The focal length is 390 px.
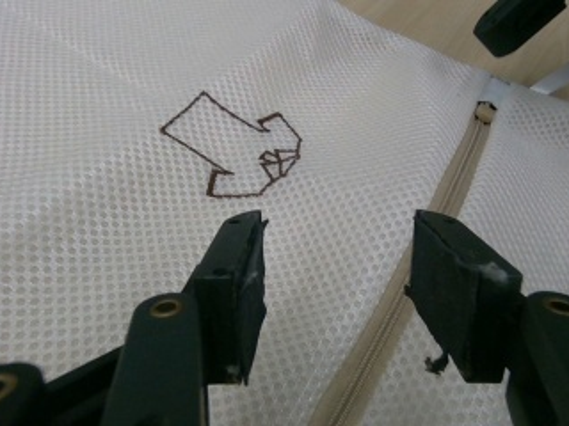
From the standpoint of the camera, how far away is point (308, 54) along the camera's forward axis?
0.770ft

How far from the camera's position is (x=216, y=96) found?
0.20 meters

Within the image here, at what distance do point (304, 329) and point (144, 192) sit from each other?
0.09 m

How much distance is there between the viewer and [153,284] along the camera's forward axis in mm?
145

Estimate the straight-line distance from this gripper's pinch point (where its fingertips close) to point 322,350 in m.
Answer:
0.05

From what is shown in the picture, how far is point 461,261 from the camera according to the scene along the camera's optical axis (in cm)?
7.1

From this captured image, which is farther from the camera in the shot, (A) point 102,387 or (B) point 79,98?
(B) point 79,98

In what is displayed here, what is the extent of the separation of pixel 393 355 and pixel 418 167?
0.09 m

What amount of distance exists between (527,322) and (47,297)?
0.14m

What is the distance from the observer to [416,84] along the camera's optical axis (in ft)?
0.75

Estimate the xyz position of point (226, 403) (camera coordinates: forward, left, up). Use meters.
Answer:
(0.127, 0.019, -0.062)

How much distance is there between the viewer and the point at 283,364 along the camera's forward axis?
5.37 inches

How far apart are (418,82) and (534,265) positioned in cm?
12.6

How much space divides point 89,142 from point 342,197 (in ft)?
0.38

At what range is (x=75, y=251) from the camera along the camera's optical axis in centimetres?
14.8

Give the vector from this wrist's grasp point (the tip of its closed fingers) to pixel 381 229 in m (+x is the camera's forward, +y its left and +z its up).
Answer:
(0.050, -0.025, 0.000)

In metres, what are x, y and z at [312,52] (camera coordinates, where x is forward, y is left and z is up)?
(0.236, -0.017, 0.099)

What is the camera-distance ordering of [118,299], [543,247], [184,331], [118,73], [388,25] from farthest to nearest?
[388,25] → [118,73] → [543,247] → [118,299] → [184,331]

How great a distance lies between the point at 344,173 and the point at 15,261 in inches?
5.30

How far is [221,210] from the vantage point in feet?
0.55

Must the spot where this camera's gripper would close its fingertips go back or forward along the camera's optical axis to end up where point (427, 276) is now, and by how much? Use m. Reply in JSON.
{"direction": "back", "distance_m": 0.027}

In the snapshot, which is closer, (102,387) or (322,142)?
(102,387)

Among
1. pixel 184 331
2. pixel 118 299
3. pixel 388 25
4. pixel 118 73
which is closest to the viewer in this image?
pixel 184 331

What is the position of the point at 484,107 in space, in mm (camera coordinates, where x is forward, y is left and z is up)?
(224, -120, 64)

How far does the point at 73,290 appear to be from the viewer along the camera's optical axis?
0.464 feet

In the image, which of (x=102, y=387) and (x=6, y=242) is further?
(x=6, y=242)

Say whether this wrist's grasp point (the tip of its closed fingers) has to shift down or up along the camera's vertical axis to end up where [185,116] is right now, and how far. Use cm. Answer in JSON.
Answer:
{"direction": "up", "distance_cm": 5.5}
